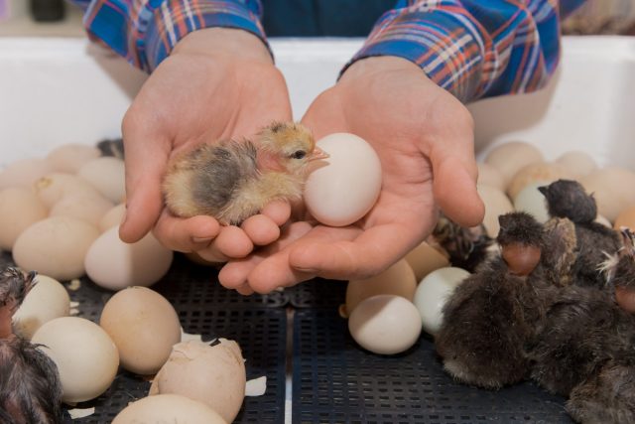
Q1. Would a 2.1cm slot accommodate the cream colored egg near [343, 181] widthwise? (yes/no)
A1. No

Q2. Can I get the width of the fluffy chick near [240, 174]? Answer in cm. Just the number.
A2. 4

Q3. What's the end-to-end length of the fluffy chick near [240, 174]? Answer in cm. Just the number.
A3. 9

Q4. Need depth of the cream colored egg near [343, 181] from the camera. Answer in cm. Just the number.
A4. 61

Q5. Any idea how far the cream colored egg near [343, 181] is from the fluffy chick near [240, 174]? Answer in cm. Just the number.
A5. 6

